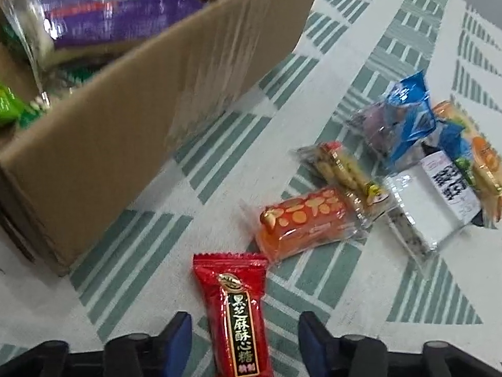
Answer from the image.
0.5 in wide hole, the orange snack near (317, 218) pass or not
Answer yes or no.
no
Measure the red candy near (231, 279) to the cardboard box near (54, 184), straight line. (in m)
0.089 m
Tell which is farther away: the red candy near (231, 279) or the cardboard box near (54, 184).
the red candy
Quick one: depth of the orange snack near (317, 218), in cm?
17.9 cm
